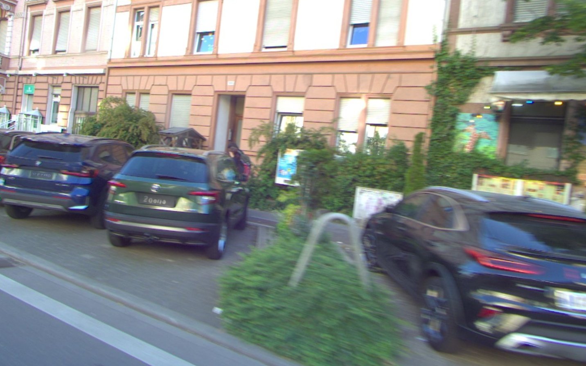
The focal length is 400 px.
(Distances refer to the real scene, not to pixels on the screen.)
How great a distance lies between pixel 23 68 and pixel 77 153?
1890 cm

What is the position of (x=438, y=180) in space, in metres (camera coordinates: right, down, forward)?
(3.88, -0.07, 11.17)

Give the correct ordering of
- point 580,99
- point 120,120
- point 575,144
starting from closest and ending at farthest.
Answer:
point 580,99
point 575,144
point 120,120

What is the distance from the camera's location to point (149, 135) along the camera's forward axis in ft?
48.4

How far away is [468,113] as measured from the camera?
36.3ft

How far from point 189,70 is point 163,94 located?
156 cm

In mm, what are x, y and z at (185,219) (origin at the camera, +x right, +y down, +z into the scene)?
(-1491, 486, 5473)

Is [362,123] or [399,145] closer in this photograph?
[399,145]

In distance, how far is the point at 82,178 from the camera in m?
6.56

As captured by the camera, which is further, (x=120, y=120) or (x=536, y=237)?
(x=120, y=120)

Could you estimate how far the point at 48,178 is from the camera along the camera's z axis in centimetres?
636

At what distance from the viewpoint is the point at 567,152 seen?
1011cm

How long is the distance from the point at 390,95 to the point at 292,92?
319 cm

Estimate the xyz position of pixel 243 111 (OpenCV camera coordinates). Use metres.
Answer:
(-1.99, -2.73, 15.87)

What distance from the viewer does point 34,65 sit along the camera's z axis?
20.4 meters

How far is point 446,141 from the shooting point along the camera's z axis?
1128cm

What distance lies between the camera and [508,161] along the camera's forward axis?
428 inches

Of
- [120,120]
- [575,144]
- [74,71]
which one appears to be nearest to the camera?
[575,144]

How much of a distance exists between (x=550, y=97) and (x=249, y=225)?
6.77 m

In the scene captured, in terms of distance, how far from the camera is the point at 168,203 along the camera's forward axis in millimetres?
5421

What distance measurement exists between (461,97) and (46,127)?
736 inches

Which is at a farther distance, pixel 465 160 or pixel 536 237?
pixel 465 160

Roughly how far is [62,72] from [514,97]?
63.0 ft
